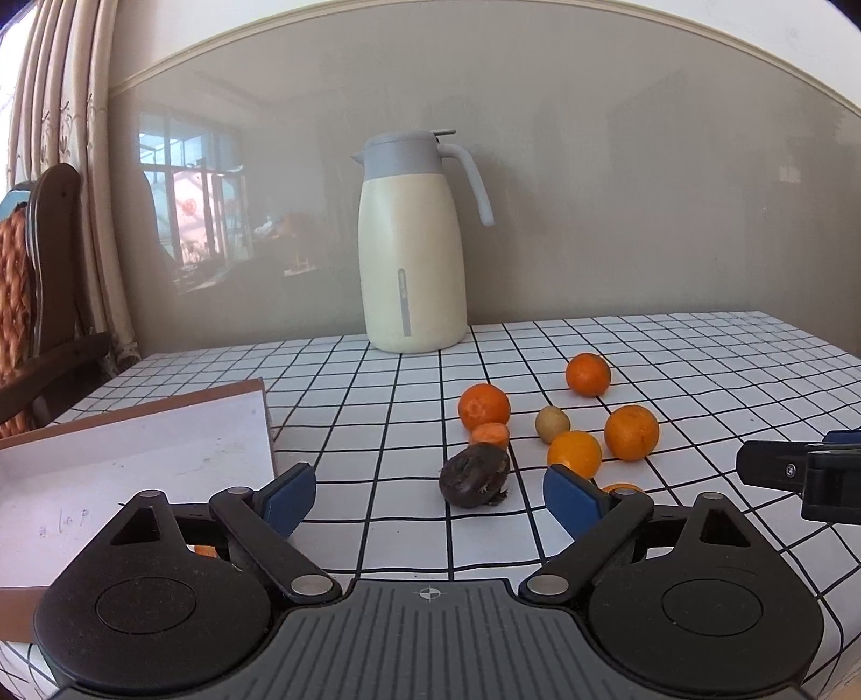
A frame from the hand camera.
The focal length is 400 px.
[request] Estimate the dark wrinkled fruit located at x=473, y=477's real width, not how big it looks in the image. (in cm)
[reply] 3.9 cm
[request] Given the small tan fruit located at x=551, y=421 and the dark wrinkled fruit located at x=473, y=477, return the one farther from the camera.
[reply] the small tan fruit
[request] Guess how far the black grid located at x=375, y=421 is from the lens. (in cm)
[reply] 33.7 cm
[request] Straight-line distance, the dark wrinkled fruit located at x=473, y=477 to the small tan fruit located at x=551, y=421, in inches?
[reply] 3.4 in
